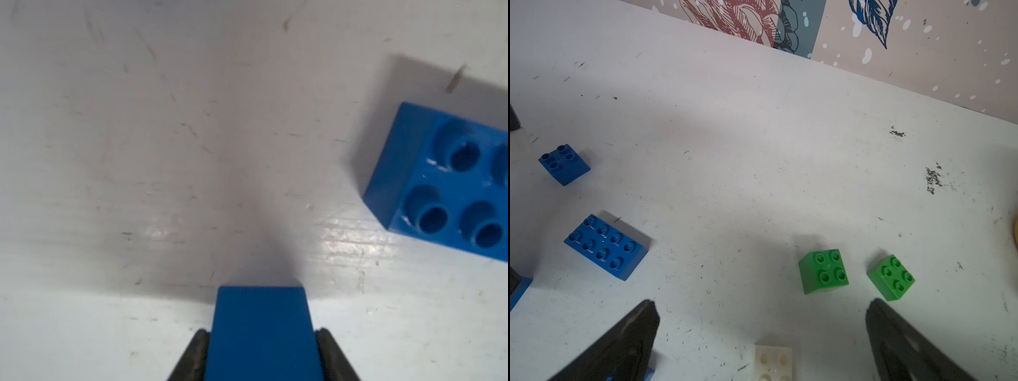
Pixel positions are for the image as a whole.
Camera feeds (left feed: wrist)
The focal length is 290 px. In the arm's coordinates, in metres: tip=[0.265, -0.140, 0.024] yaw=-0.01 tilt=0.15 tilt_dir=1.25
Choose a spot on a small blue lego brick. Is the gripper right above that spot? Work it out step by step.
Small blue lego brick: at (263, 350)
Going straight down, the gripper lands at: (260, 342)
Gap right in the picture ~ 0.000 m
Gap up in the picture ~ 0.010 m (as if seen from straight overhead; perspective puts the point's pixel below the landing spot)
Picture right, in the arm's axes = (cos(yaw), sin(yaw)) = (cos(-0.01), sin(-0.01)) = (1.000, -0.010)
Picture up, in the arm's axes = (-sin(yaw), cos(yaw)) = (0.010, 1.000)
Move = gap right * picture right + gap up * picture up = 0.000 * (1.000, -0.010) + 0.010 * (0.010, 1.000) = (0.000, 0.010) m
Target = tip + move = (0.265, -0.140) + (0.000, 0.010) = (0.265, -0.130) m
Distance to move = sqrt(0.000**2 + 0.010**2) = 0.010 m
Lined up (within 0.02 m)? 0.010 < 0.02, so yes
